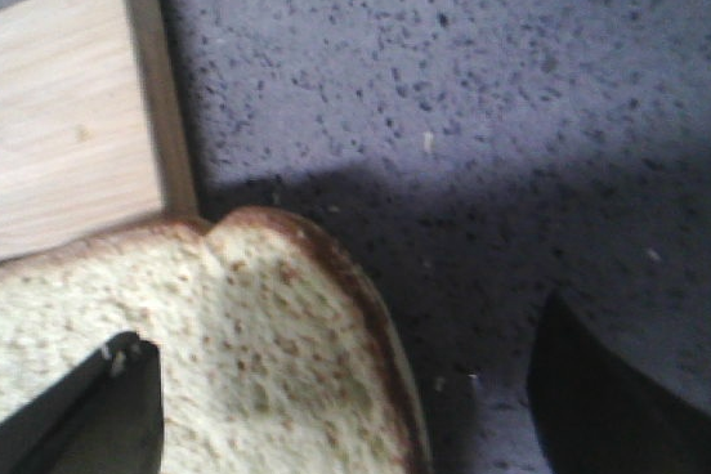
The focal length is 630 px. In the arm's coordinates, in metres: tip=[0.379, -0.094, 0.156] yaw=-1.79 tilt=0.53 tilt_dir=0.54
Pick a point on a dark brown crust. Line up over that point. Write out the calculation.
Dark brown crust: pixel (383, 340)
Spot straight below the gripper: (381, 348)
Gap right in the picture ≈ 0.000 m
Gap up in the picture ≈ 0.002 m
Picture right, in the arm's axes = (cos(yaw), sin(yaw)) = (cos(-1.79), sin(-1.79)) = (-0.217, -0.976)
Picture up, in the arm's axes = (-sin(yaw), cos(yaw)) = (0.976, -0.217)
Move = gap right * picture right + gap up * picture up = 0.000 * (-0.217, -0.976) + 0.002 * (0.976, -0.217) = (0.002, 0.000) m
Goal = tip + move = (0.379, -0.094) + (0.002, 0.000) = (0.381, -0.094) m
Distance to move = sqrt(0.002^2 + 0.000^2) = 0.002 m
Already lined up (within 0.02 m)? 0.002 < 0.02, so yes
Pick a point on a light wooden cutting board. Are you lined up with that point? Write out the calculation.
Light wooden cutting board: pixel (31, 124)
Spot straight below the gripper: (381, 348)
Gap right in the picture ≈ -0.109 m
Gap up in the picture ≈ 0.058 m
Picture right, in the arm's axes = (cos(yaw), sin(yaw)) = (cos(-1.79), sin(-1.79)) = (-0.217, -0.976)
Picture up, in the arm's axes = (-sin(yaw), cos(yaw)) = (0.976, -0.217)
Move = gap right * picture right + gap up * picture up = -0.109 * (-0.217, -0.976) + 0.058 * (0.976, -0.217) = (0.080, 0.094) m
Goal = tip + move = (0.379, -0.094) + (0.080, 0.094) = (0.459, 0.000) m
Distance to move = sqrt(0.080^2 + 0.094^2) = 0.123 m
Lined up (within 0.02 m)? 0.123 >= 0.02, so no
